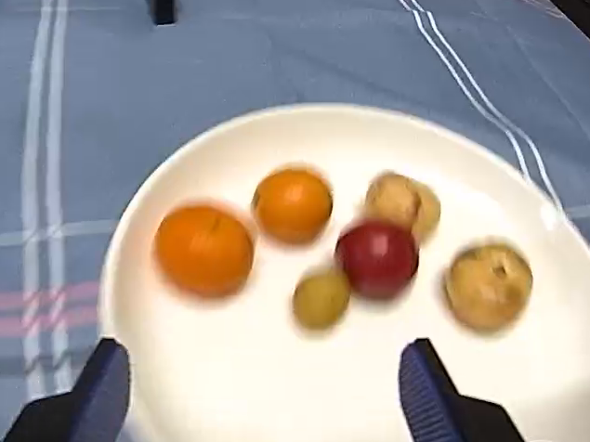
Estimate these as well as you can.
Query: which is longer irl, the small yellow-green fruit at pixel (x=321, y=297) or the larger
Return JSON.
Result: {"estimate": "larger"}
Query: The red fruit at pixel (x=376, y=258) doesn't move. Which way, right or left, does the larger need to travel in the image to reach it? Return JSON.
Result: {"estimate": "left"}
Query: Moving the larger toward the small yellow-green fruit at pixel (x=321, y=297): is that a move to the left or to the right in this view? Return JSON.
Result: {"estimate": "left"}
